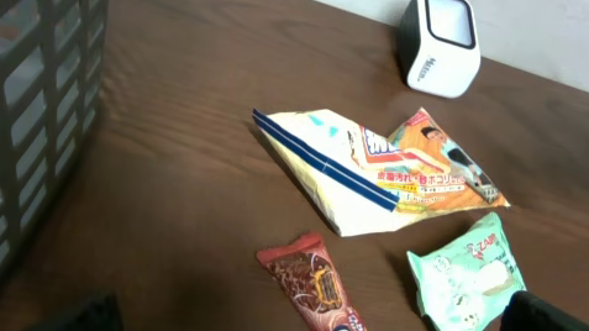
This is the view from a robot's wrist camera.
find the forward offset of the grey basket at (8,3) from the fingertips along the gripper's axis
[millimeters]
Estimated 58 mm.
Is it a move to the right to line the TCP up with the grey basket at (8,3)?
No
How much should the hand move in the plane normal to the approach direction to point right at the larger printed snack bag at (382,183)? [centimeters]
Aligning the claw with the larger printed snack bag at (382,183) in the gripper's own frame takes 5.6 cm right and 6.9 cm down.
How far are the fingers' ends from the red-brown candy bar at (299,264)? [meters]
roughly 0.179 m
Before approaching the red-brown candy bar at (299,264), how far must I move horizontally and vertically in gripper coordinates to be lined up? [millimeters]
To center the red-brown candy bar at (299,264) on the tool axis, the gripper moves 6 mm left and 104 mm down.
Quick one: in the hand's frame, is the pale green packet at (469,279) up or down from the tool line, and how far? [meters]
The gripper's vertical error to the pale green packet at (469,279), expressed in its own frame, is 0.131 m down.
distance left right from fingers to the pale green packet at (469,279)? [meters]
0.121 m right to line up with the pale green packet at (469,279).
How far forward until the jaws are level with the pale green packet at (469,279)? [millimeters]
The pale green packet at (469,279) is 162 mm ahead.
